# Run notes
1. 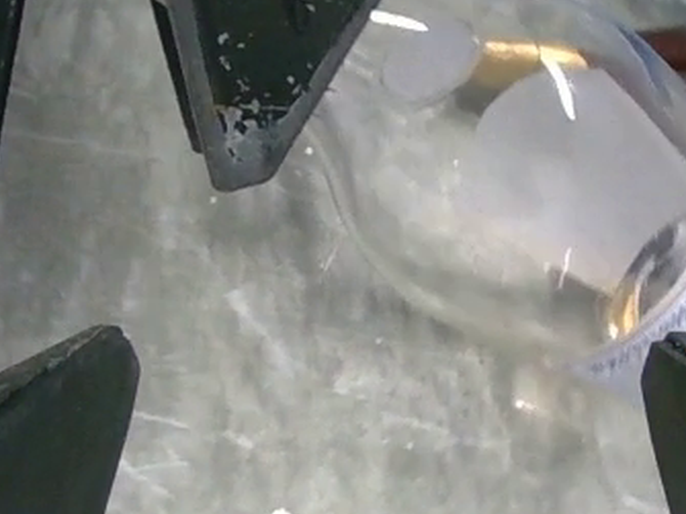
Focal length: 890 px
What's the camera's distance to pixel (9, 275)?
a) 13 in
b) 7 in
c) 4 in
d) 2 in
a
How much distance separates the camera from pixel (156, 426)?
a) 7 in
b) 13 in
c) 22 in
b
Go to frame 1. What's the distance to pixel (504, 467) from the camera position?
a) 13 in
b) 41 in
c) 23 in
a
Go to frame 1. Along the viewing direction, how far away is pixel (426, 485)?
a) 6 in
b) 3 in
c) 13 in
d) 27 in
c
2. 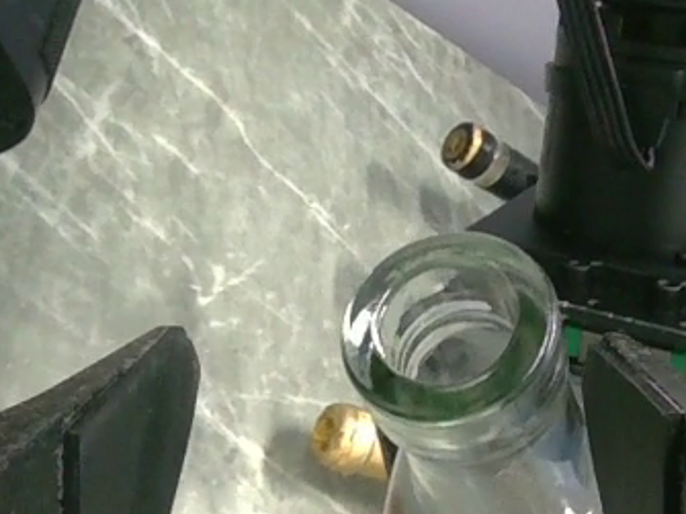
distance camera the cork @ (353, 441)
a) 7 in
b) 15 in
b
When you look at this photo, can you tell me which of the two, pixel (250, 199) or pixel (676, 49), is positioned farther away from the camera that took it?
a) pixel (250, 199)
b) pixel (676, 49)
a
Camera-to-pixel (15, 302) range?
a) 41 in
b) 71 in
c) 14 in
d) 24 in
c
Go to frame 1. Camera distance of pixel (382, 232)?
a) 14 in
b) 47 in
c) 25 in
a
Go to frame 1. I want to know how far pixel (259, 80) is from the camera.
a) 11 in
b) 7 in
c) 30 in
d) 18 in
b
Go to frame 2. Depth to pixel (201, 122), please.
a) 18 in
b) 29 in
a
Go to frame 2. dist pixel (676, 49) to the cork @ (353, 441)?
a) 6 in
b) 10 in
b
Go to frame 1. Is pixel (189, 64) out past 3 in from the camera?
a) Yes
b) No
a
